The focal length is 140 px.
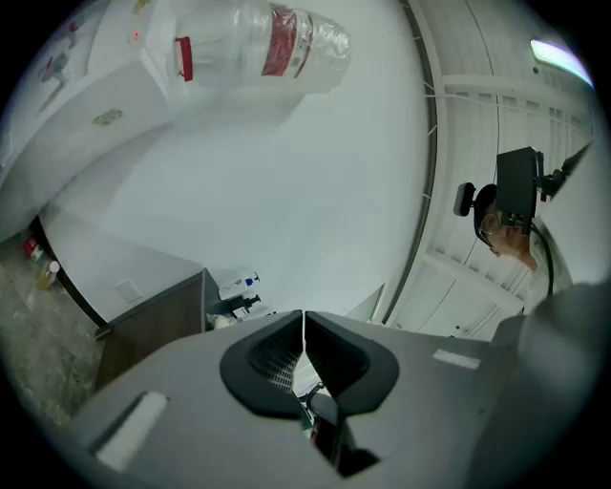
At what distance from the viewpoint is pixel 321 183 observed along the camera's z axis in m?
0.59

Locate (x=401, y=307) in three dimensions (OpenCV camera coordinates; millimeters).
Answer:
(1663, 1149, 2145)

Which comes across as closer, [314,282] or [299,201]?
[299,201]

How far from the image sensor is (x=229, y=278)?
0.54m

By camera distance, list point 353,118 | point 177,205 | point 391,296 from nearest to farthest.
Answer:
point 177,205 → point 353,118 → point 391,296

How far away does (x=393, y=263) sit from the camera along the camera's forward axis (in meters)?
1.47

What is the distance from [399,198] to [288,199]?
951mm

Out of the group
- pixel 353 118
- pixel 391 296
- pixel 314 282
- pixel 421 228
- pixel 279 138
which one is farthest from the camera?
pixel 391 296

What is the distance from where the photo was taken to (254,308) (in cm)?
66.8

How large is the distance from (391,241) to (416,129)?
39.52 inches

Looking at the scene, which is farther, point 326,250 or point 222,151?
point 326,250

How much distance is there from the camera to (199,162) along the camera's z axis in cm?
33.2

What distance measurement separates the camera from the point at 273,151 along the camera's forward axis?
1.435ft

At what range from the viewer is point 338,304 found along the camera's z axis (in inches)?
44.82

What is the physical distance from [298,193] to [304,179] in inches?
2.43

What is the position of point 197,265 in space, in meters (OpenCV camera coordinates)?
(-0.401, 0.087, 0.446)

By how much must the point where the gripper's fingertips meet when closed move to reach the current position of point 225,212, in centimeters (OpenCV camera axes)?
(-28.0, -15.3, 32.9)

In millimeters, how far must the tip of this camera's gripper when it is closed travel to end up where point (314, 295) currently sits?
839

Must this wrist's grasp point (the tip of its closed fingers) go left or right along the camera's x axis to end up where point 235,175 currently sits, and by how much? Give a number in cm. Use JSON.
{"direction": "left", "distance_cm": 23.7}

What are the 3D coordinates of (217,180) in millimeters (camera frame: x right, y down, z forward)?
(-279, -190, 384)

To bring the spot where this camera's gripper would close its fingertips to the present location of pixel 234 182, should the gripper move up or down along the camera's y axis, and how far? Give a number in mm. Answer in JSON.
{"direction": "up", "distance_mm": 245}

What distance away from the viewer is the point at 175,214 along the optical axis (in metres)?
0.35

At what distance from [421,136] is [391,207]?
77.0cm

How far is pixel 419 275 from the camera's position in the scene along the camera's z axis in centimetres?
173.5

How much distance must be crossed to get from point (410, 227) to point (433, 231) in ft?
1.16

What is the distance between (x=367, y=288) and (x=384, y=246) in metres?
0.47

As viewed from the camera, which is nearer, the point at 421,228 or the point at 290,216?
the point at 290,216
